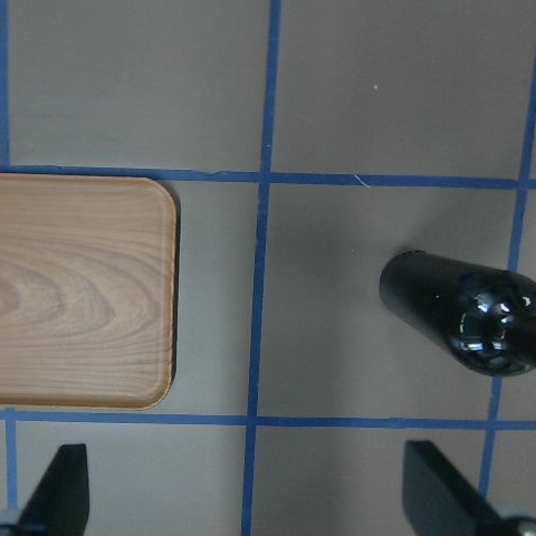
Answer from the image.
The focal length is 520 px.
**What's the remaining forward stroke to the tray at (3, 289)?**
33.9 cm

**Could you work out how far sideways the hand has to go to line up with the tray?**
20.6 cm to the left

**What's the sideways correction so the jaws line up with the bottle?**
17.3 cm to the right

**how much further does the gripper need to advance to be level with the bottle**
17.8 cm

